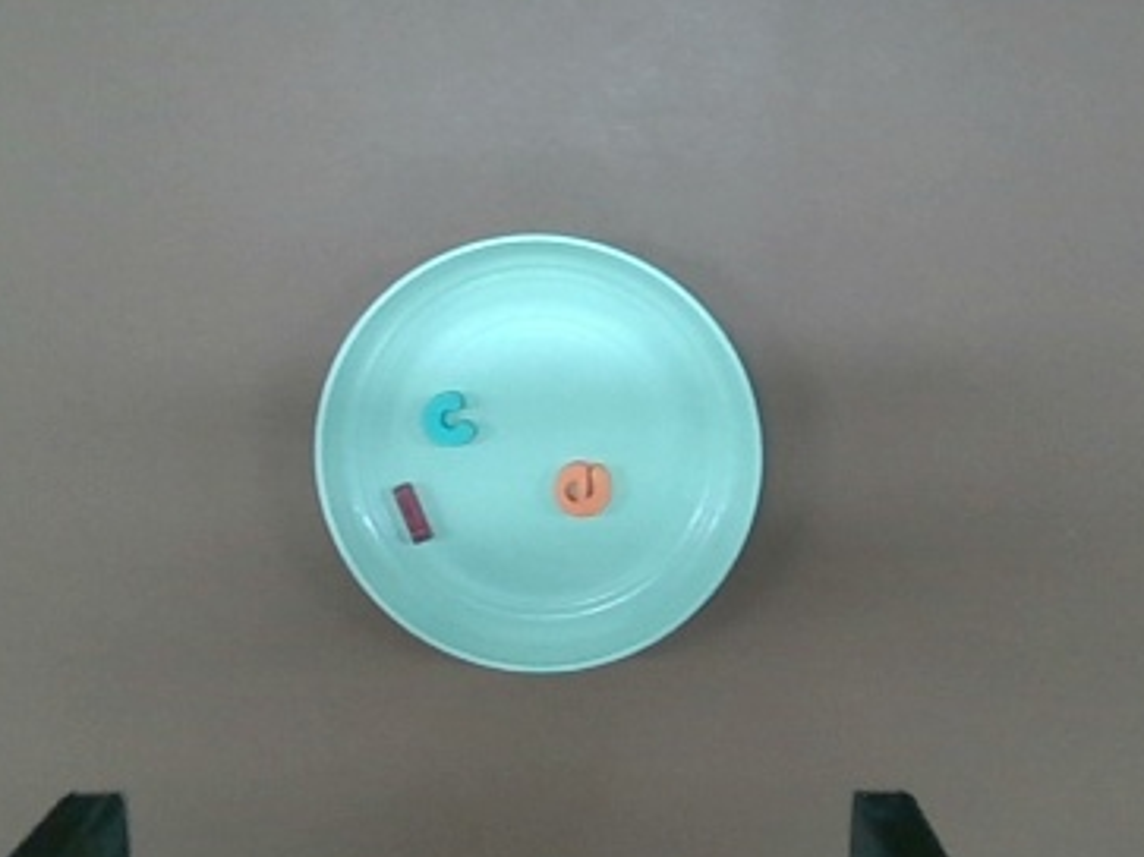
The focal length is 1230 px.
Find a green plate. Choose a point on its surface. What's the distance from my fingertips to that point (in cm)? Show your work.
Where the fingertips would meet: at (494, 818), depth ≈ 16.4 cm
Green plate: at (578, 357), depth ≈ 55.3 cm
Ahead = object depth − fingertip depth = 55.3 − 16.4 = 38.9 cm
Right of the fingertips ≈ 1.4 cm
Down from the fingertips ≈ -6.2 cm
Total distance = √(ahead² + right² + down²) = √(38.9² + 1.4² + (-6.2)²) = 39.4 cm
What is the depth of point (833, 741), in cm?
57.9
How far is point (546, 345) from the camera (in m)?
0.553
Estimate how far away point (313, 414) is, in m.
0.568
